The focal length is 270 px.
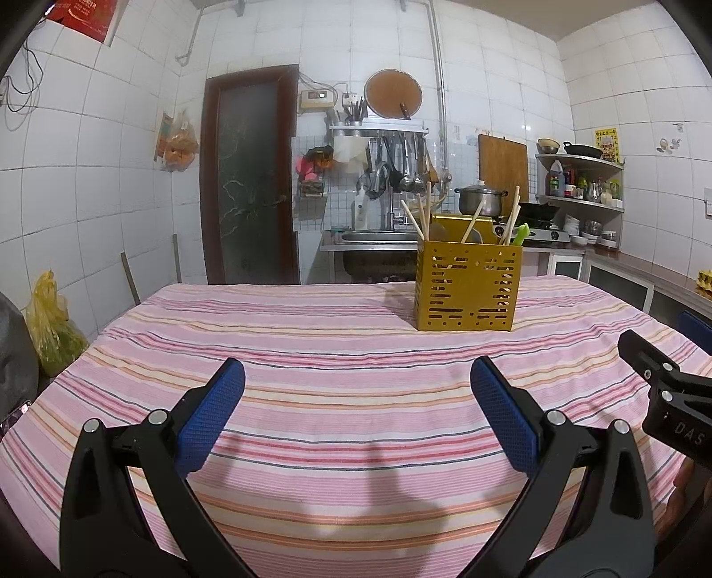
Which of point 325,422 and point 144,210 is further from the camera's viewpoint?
point 144,210

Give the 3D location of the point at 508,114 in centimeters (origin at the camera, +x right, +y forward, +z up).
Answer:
(111.2, 150.0, 123.3)

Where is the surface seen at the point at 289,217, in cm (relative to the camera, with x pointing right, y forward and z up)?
(-41.1, 162.3, 40.6)

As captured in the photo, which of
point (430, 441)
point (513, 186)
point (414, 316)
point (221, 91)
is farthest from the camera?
point (513, 186)

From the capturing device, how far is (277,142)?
1484mm

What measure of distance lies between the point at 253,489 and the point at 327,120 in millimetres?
1726

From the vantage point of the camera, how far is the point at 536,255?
1.266 metres

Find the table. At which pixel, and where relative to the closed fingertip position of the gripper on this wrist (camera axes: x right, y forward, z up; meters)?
(311, 355), offset (-0.052, 0.185, -0.051)

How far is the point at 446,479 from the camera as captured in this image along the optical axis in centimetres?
15.0

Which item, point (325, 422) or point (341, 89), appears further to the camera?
point (341, 89)

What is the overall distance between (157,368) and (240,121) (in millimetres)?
1713

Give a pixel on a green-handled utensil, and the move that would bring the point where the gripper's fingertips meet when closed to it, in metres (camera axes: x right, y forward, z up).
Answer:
(521,233), offset (0.233, 0.202, 0.105)

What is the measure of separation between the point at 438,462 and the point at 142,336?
16.10 inches

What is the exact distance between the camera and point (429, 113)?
1483mm

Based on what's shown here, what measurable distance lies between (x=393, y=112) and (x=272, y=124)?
0.755 meters

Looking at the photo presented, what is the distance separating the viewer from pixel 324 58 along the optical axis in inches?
52.24

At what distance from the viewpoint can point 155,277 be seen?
1360 mm

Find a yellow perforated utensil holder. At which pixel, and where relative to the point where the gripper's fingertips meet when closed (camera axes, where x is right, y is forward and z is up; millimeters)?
(467, 291), offset (156, 233, 23)

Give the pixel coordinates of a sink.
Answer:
(378, 235)

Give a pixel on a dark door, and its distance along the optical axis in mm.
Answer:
(249, 178), 1548 mm

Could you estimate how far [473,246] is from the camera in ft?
1.136

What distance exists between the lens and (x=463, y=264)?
354mm

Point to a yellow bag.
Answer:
(49,324)
